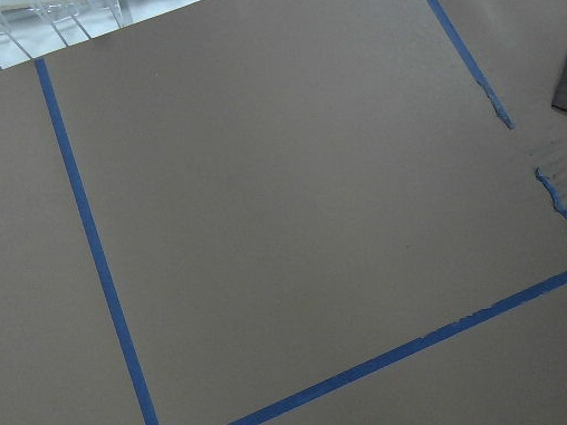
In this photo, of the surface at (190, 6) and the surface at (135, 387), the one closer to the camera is the surface at (135, 387).
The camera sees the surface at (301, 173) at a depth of 0.490 m.
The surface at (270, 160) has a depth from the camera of 0.495 m.
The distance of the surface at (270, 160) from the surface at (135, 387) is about 0.232 m.
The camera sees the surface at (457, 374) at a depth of 0.439 m.
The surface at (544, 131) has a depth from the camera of 0.499 m.
